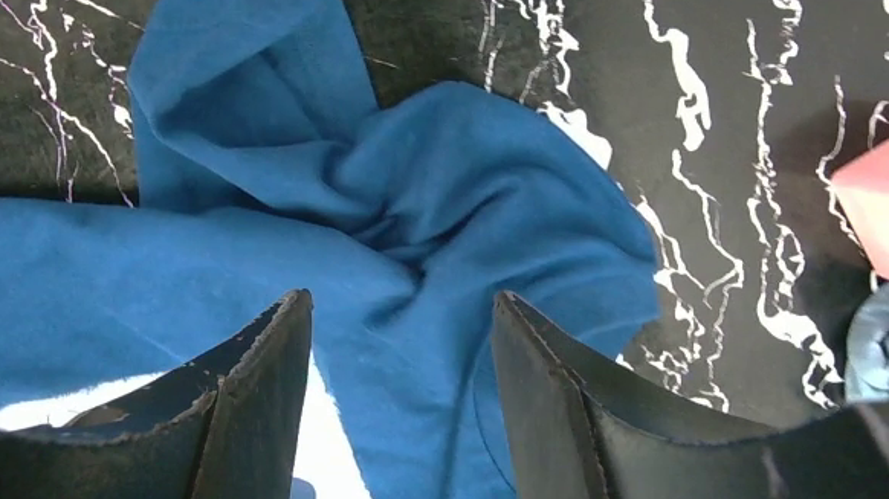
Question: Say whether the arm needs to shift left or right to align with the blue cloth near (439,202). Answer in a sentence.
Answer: Horizontally, the blue cloth near (439,202) is offset from the gripper to the right.

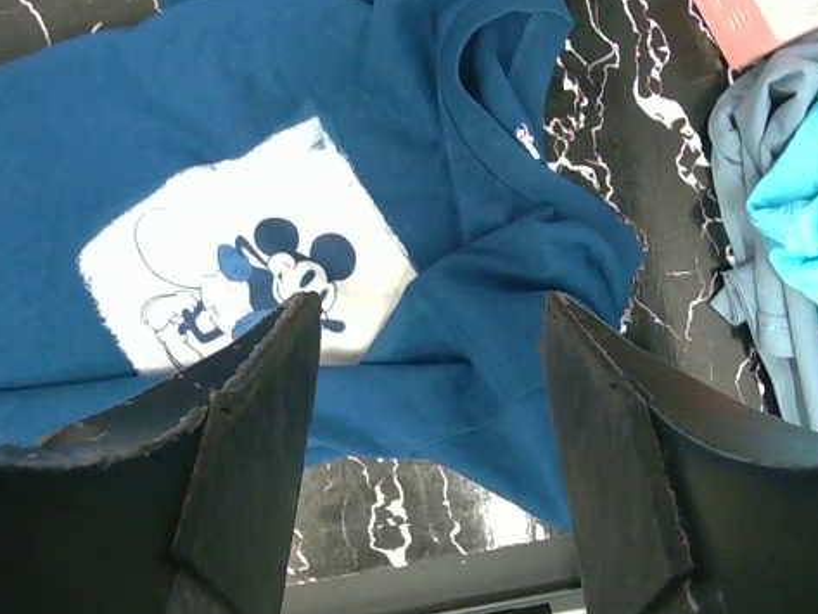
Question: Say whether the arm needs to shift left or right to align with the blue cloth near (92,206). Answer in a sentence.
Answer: Horizontally, the blue cloth near (92,206) is offset from the gripper to the left.

